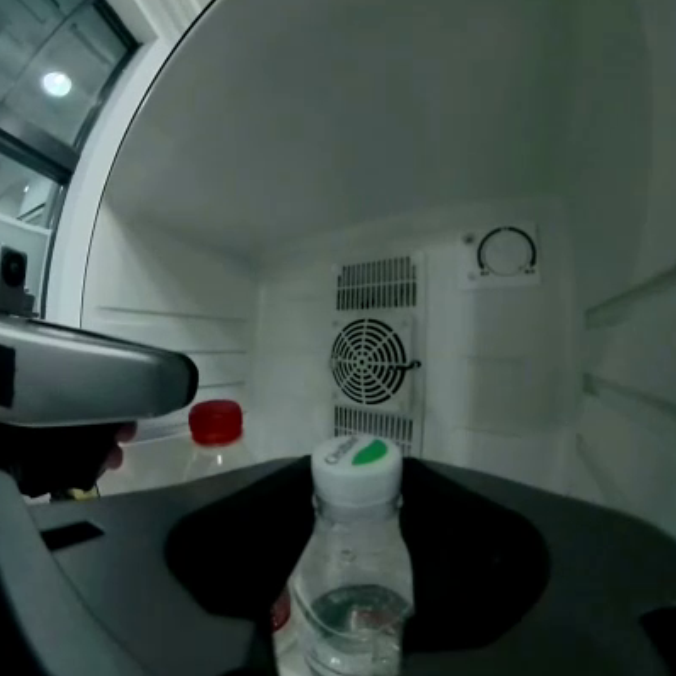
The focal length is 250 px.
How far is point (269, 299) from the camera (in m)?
0.321
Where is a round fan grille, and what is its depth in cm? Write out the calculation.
Position in the image: (374, 359)
Opposite edges: (338, 332), (398, 392)
Size in pixels = √((398 − 338)² + (392 − 332)²) = 85 px
Physical size ≈ 8.2 cm
Depth = focal length × physical size ÷ size in pixels = 250 × 8.2 ÷ 85 = 24.1 cm
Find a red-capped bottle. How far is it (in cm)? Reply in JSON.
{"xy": [214, 423], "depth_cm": 12.6}
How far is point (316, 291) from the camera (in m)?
0.280
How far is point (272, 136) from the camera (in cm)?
12.6
